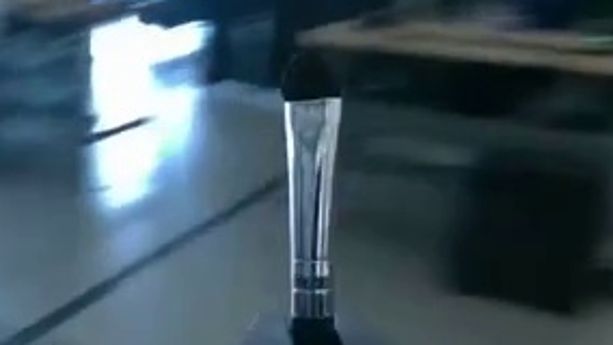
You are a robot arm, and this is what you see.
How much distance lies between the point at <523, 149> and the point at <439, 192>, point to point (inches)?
The distance is about 41.3 in.
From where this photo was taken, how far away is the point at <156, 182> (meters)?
3.467 m or so.
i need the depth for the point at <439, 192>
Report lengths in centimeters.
Its depth is about 365.8 cm.
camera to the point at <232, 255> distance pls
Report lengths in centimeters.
272.1 cm.
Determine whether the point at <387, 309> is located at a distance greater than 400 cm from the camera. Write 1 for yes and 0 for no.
0
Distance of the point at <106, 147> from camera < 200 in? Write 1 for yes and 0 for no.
1
